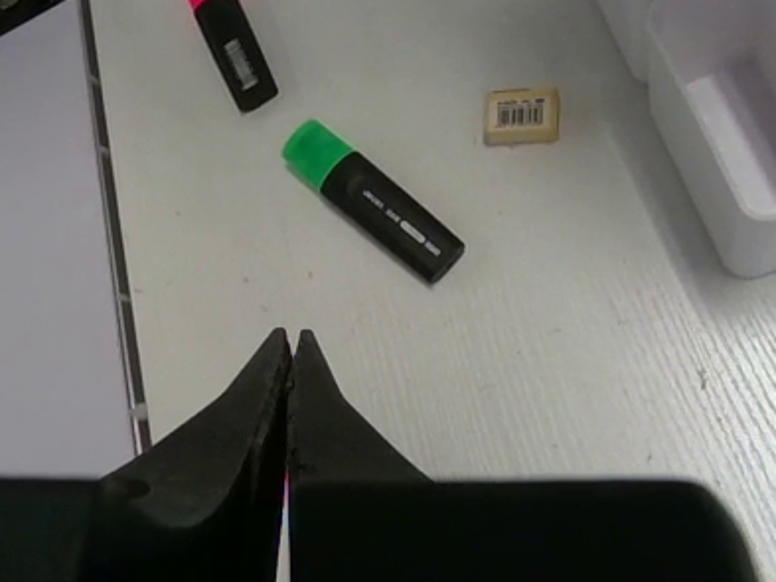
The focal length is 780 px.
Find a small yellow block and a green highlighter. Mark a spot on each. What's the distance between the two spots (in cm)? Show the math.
Small yellow block: at (518, 113), depth ~ 35.0 cm
Green highlighter: at (326, 162), depth ~ 37.5 cm
Difference across the image ~ 8.9 cm
Depth difference = 37.5 - 35.0 = 2.5 cm
Straight-line distance = sqrt(difference across the image**2 + depth difference**2) = sqrt(8.9**2 + 2.5**2) = 9.2 cm
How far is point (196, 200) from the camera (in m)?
0.418
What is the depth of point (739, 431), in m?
0.290
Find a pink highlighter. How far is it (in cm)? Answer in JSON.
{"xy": [216, 4], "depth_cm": 43.4}
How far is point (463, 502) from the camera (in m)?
0.033
